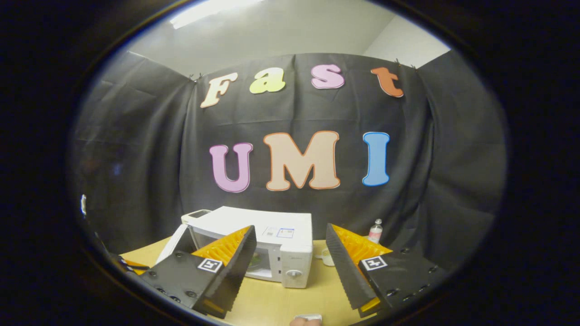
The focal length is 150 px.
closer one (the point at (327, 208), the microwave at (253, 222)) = The microwave at (253, 222).
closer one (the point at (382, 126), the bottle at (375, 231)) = The bottle at (375, 231).
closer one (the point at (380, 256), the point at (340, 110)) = The point at (380, 256).
